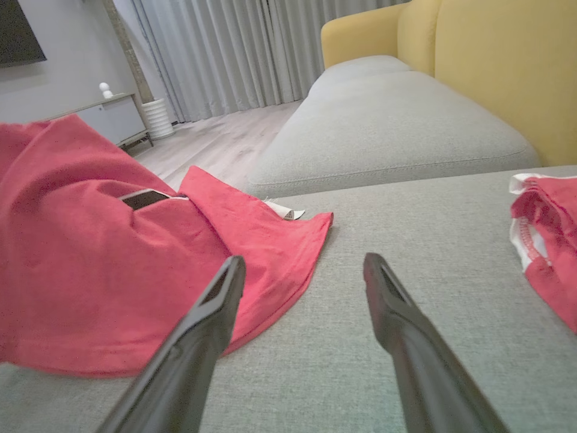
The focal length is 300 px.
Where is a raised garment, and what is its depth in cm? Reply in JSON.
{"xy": [95, 270], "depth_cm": 21.1}
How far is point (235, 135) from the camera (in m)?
2.506
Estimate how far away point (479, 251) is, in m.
0.233
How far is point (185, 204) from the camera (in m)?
0.263
